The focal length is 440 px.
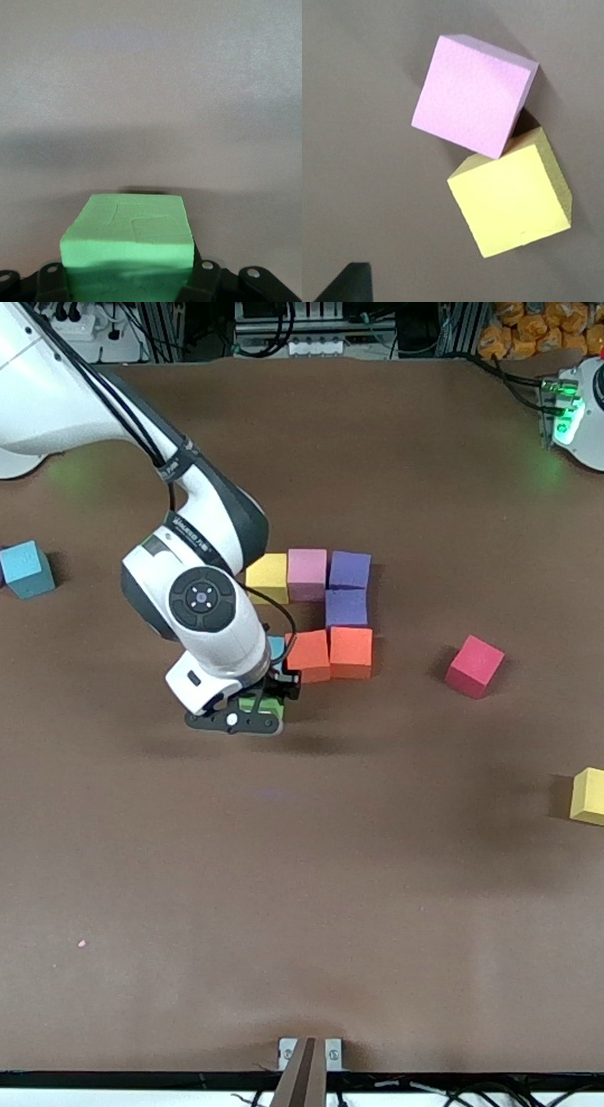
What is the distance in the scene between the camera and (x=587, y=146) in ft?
1.039

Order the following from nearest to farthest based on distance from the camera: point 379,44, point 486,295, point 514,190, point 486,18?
point 514,190, point 486,18, point 379,44, point 486,295

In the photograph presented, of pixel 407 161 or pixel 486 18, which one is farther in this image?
pixel 407 161

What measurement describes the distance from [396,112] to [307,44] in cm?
8.8

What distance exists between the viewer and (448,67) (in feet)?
0.872

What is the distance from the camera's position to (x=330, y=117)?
1.208ft

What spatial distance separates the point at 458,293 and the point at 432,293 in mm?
23

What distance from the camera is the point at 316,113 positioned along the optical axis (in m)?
0.370

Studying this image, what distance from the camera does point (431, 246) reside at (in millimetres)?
374

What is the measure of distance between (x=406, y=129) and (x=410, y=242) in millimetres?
96

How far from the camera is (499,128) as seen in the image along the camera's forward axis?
0.267 metres

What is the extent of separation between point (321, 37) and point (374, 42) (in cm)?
4.3

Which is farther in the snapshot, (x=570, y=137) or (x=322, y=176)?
(x=322, y=176)

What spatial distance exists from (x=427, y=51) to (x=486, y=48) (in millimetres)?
63

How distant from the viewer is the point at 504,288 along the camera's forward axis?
366mm

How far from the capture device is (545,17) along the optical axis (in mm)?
301

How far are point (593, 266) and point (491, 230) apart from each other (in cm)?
10.7

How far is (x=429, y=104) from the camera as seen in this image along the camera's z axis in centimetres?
27.6

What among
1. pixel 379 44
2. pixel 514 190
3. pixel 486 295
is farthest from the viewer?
pixel 486 295

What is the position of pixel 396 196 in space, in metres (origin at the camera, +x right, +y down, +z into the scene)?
(-0.044, 0.036, 0.370)

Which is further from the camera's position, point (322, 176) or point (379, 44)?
point (322, 176)

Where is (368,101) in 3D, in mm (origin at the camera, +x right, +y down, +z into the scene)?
(-65, -39, 356)

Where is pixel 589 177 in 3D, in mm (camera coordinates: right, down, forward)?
(103, 21, 323)
